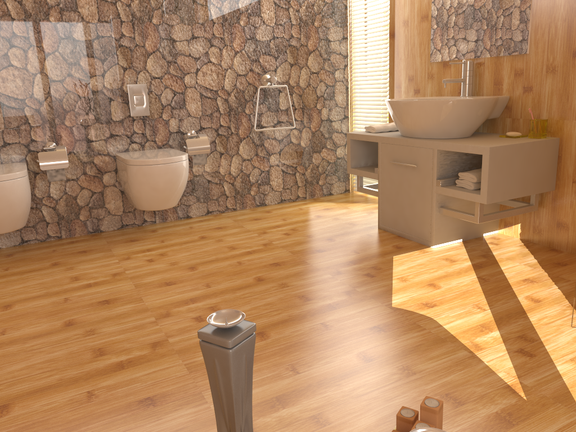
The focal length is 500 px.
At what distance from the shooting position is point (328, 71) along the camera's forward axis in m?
3.81

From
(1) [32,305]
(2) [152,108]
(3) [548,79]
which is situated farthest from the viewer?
(2) [152,108]

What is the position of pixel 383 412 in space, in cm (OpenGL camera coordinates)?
(26, -54, -136)

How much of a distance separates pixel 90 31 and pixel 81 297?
1.68 meters

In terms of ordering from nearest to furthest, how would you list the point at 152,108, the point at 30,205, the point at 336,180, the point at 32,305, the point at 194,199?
the point at 32,305 → the point at 30,205 → the point at 152,108 → the point at 194,199 → the point at 336,180

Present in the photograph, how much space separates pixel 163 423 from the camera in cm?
136

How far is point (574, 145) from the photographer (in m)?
2.42

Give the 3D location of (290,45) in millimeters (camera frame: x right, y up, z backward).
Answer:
(18, 1235, -3619)

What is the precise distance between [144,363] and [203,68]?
225 cm

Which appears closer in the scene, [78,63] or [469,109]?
[469,109]

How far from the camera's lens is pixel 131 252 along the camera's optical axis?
9.31 ft

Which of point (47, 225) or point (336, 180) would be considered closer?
point (47, 225)

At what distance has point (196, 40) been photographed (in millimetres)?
3297

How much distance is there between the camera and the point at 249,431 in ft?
3.13

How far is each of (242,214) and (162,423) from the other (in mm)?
2322

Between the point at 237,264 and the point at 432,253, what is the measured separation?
102 centimetres

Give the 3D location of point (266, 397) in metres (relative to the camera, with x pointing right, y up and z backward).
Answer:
(-0.06, -0.53, -1.45)

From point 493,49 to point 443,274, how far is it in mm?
1323

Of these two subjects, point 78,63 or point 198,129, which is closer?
point 78,63

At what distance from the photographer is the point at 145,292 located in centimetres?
226

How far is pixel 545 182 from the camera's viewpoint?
249cm

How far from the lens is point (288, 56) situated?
363 cm

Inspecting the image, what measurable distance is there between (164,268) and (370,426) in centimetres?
154
